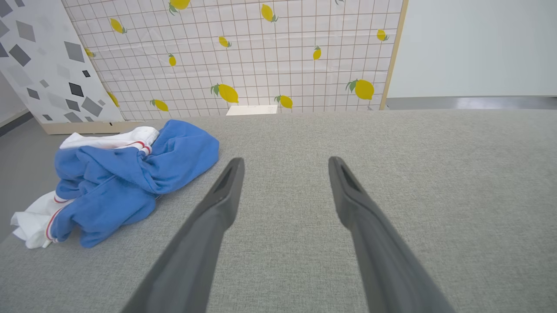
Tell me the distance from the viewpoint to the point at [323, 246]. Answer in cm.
Depth: 20.6 centimeters.

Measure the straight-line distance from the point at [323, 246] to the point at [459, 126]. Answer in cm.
About 34.5 centimeters, straight-line.

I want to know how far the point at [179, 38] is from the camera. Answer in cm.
Around 81.6 centimeters.

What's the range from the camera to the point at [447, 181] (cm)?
About 25.5 centimeters.

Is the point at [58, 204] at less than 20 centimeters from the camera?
Nope.

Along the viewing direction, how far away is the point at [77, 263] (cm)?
That's 21.3 centimeters.

